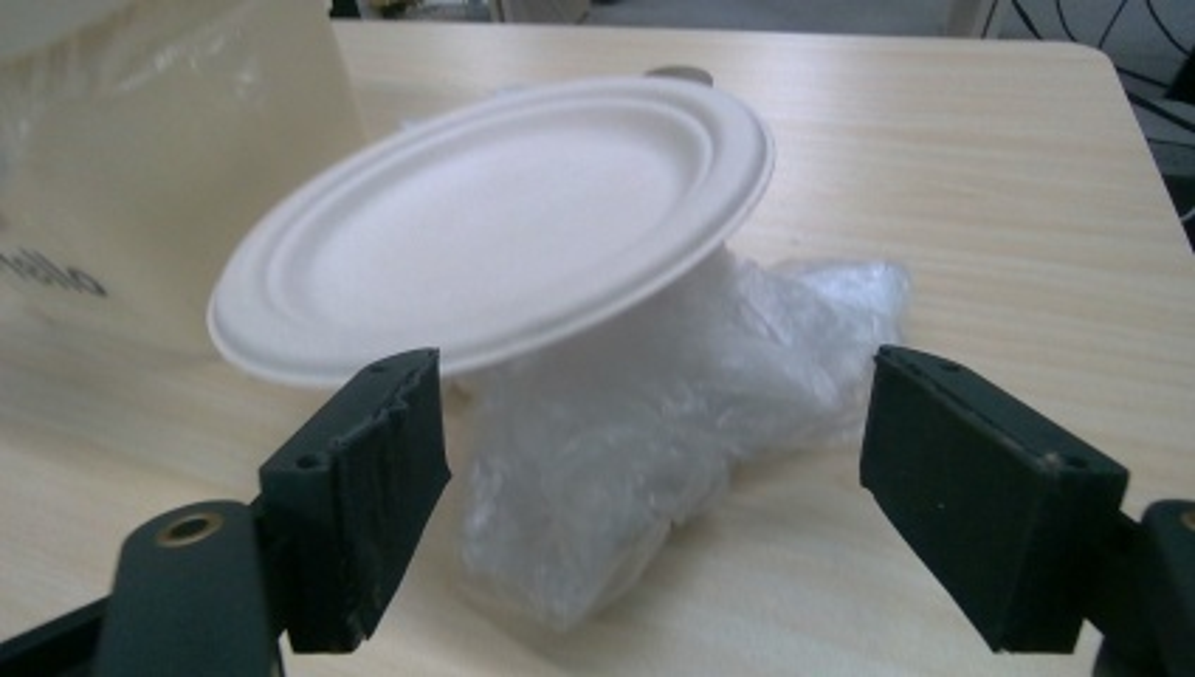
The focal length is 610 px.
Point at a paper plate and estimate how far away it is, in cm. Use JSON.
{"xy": [503, 224], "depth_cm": 20.9}
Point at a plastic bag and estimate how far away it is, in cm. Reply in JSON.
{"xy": [720, 376], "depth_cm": 19.6}
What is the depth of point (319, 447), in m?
0.068
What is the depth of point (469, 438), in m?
0.229
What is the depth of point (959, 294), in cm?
25.3
